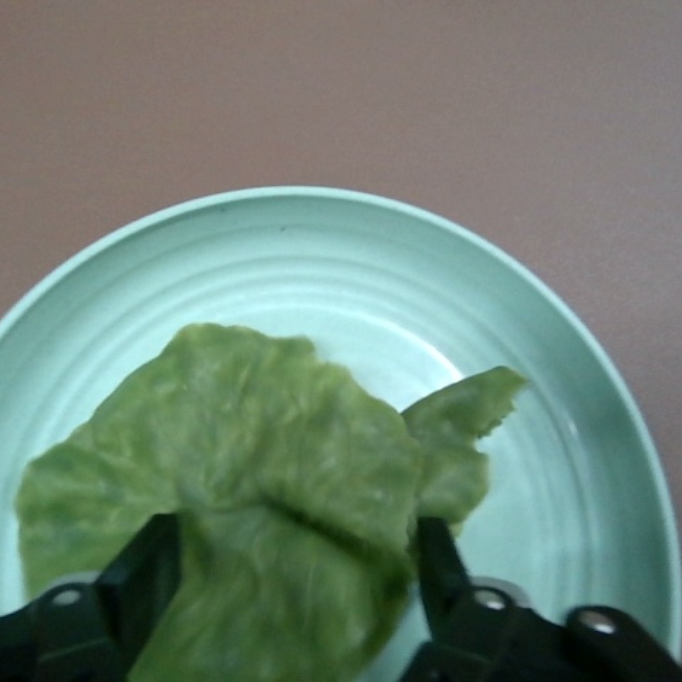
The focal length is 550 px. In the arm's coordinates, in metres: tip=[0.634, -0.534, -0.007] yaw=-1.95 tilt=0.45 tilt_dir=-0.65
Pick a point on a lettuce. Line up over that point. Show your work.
Lettuce: pixel (299, 482)
Going straight down, the gripper lands at: (299, 555)
Offset right in the image ≈ -0.002 m
Offset up in the image ≈ 0.019 m
Image right, in the arm's axes = (cos(yaw), sin(yaw)) = (cos(-1.95), sin(-1.95)) = (-0.370, -0.929)
Image up, in the arm's axes = (-sin(yaw), cos(yaw)) = (0.929, -0.370)
Move = offset right · image right + offset up · image up = -0.002 · (-0.370, -0.929) + 0.019 · (0.929, -0.370) = (0.018, -0.005) m
Goal = tip + move = (0.634, -0.534) + (0.018, -0.005) = (0.652, -0.539) m
Distance to move = √(0.018² + (-0.005)²) = 0.019 m
Already lined up (within 0.02 m)? 0.019 < 0.02, so yes
